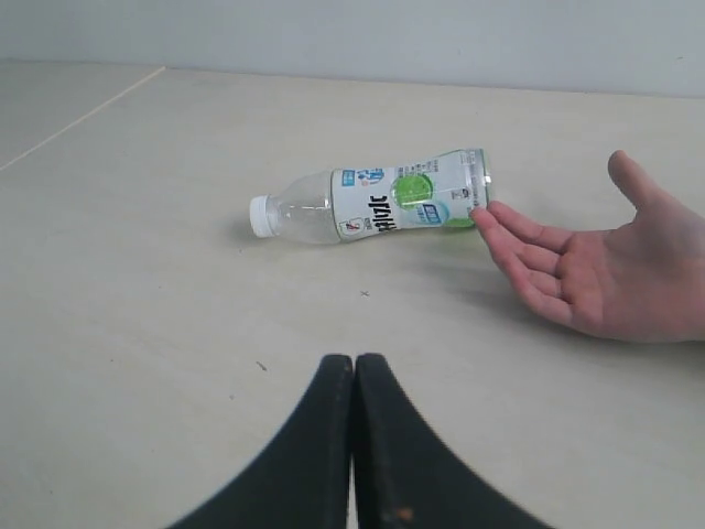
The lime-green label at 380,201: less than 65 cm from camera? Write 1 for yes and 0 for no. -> 1
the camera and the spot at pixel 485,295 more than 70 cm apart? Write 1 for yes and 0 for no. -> 0
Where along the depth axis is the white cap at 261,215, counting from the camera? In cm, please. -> about 52.1 cm
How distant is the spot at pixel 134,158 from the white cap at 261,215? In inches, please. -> about 13.5 in
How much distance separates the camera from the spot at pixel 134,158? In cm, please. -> about 76.8 cm
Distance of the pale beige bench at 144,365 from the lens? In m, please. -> about 0.463 m
